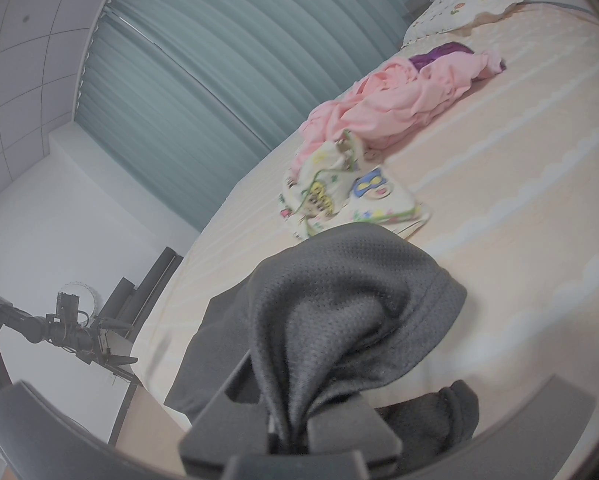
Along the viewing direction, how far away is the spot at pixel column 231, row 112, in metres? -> 1.382 metres
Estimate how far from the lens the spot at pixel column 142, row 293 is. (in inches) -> 66.0 inches
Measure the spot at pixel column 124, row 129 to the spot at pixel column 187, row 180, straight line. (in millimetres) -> 1033 millimetres
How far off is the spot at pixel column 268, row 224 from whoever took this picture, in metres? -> 0.387 metres
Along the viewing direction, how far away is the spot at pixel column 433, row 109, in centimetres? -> 20.2 centimetres
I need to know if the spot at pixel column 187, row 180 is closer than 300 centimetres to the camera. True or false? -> True
